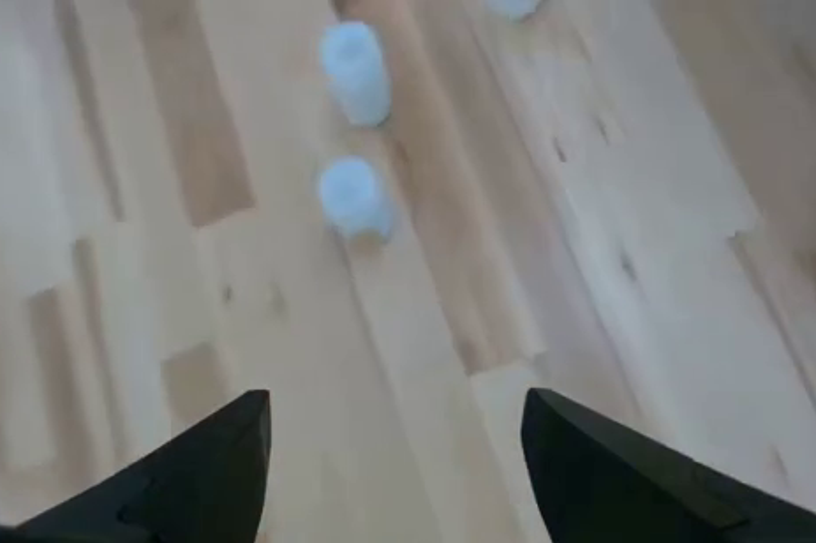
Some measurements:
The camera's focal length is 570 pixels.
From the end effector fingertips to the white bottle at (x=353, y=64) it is 0.25 meters.
